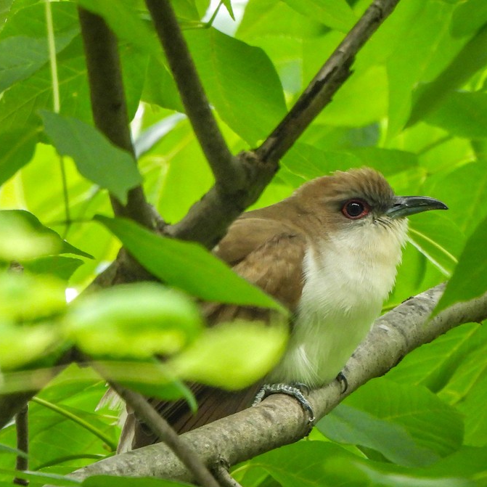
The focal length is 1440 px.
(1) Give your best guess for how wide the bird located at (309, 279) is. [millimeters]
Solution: 75 millimeters
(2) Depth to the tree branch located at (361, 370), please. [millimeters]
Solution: 545 millimeters
